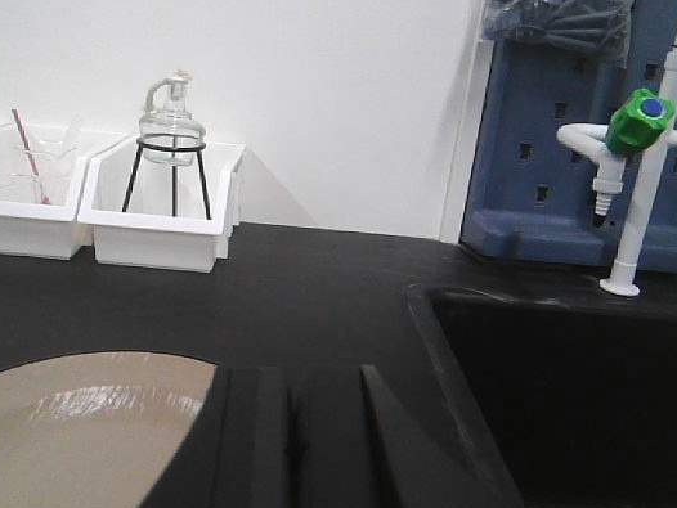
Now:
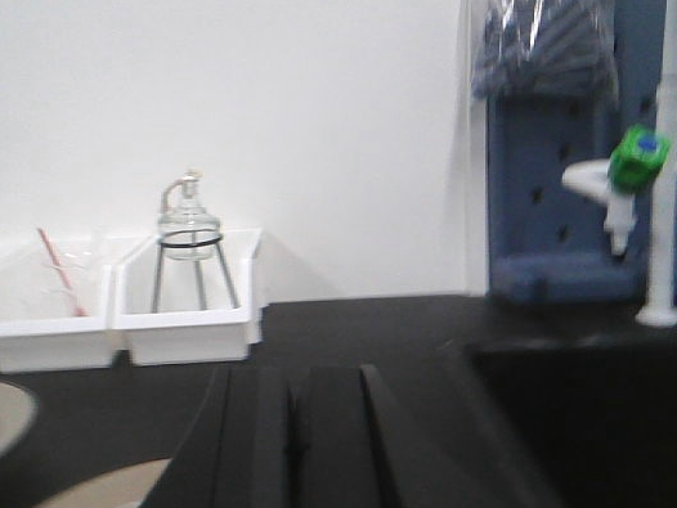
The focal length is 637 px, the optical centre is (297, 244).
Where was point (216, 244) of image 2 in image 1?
[198, 153]
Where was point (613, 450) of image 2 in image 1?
[554, 406]
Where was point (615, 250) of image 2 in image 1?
[599, 210]
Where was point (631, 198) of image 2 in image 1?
[623, 162]
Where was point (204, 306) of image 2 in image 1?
[175, 213]
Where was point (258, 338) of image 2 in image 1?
[225, 254]
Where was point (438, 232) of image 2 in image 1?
[421, 173]
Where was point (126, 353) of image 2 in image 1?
[89, 248]
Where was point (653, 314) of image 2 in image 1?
[616, 282]
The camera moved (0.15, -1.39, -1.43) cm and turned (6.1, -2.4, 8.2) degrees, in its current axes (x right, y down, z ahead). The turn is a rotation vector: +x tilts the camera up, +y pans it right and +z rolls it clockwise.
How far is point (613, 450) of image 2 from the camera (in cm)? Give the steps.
Same point in image 1: (554, 406)
Lens distortion: small
With the camera's turn undone = (554, 406) rotated by (-6.1, 2.4, -8.2) degrees = (621, 441)
Parallax in y = 441 - 450 = -9 px, too small to triangulate
Estimated depth ≈ 73.0 cm
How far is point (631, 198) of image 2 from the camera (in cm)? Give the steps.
Same point in image 1: (623, 162)
Lens distortion: small
With the camera's turn undone = (623, 162) rotated by (-6.1, 2.4, -8.2) degrees = (643, 181)
Parallax in y = 181 - 198 = -17 px
Pixels from centre = 181 - 244 = -63 px
Depth = (focal length × move down - pixels from centre × move ahead) / parallax = (637 × (-1.39) - (-63) × (-1.43)) / (-17) = (-885.43 - 90.09) / (-17) = -975.52 / (-17) = 57.4 cm
